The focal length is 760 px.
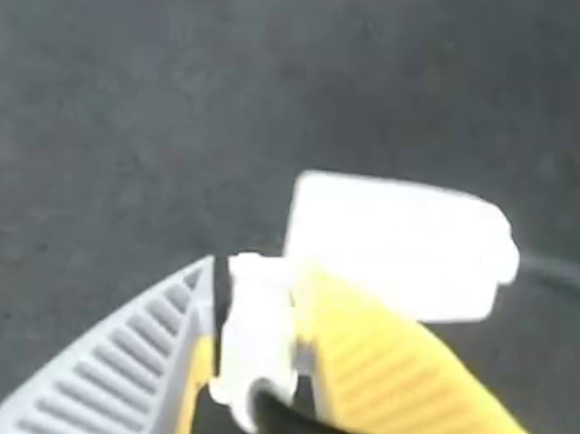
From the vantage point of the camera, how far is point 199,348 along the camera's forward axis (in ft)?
0.375

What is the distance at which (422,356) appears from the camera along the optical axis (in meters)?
0.107

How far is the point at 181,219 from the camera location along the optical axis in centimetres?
18.6

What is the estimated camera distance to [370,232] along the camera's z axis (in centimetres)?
17.7

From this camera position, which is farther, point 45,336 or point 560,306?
point 560,306

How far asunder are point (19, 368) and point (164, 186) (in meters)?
0.057

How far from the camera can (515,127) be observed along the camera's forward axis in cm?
20.1

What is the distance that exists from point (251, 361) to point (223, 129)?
0.078 metres

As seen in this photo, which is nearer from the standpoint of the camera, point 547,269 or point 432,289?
point 432,289

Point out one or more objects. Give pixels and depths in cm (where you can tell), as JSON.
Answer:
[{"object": "white two-prong plug", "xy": [253, 358], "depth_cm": 11.8}, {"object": "white outlet socket", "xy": [401, 246]}]

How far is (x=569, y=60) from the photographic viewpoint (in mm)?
199

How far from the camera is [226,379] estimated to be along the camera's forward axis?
12.0 cm

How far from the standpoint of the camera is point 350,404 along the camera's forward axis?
0.100 m

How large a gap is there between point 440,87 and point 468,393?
0.109 m

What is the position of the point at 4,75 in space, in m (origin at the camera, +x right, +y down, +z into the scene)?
(-0.064, -0.032, 0.167)

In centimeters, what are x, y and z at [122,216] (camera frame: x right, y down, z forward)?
(-4.0, 0.0, 18.3)

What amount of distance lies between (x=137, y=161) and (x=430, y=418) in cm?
10.6

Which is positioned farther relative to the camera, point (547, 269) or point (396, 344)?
point (547, 269)
